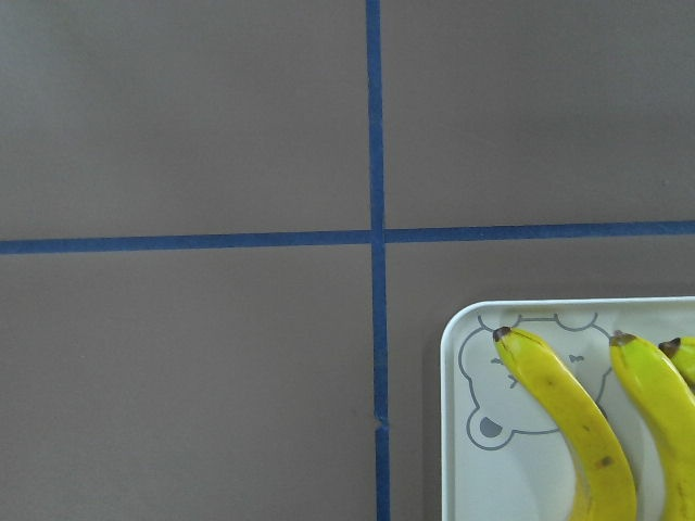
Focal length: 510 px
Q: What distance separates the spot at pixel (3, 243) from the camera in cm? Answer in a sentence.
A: I'd estimate 36.0 cm.
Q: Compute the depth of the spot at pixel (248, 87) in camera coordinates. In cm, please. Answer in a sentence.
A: I'd say 35.7 cm.
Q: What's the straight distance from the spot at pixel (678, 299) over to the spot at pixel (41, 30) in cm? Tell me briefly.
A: Looks like 48.7 cm.
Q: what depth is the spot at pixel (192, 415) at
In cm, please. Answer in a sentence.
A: I'd say 36.4 cm.
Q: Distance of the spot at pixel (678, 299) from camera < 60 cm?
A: Yes.
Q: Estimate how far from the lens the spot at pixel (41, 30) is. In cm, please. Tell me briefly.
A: Maybe 35.5 cm.
